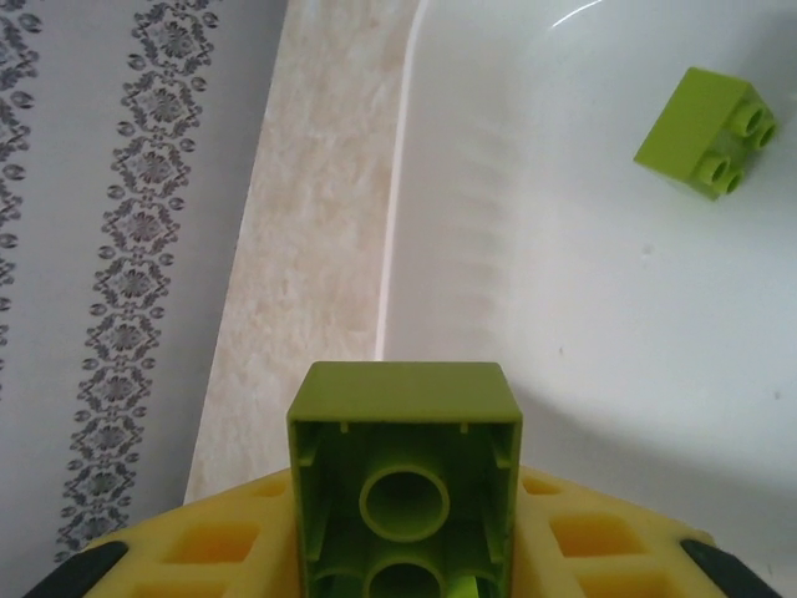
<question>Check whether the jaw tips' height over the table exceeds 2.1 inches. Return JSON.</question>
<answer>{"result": true}</answer>
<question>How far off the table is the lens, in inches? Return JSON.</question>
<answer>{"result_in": 7.9}</answer>
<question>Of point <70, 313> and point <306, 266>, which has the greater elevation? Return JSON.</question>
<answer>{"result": "point <70, 313>"}</answer>
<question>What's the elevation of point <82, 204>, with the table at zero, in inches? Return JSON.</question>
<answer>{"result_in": 4.8}</answer>
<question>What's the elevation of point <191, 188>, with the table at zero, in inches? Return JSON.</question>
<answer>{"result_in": 1.1}</answer>
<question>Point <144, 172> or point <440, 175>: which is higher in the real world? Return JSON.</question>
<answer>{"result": "point <144, 172>"}</answer>
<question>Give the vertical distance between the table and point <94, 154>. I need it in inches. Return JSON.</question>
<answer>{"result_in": 4.6}</answer>
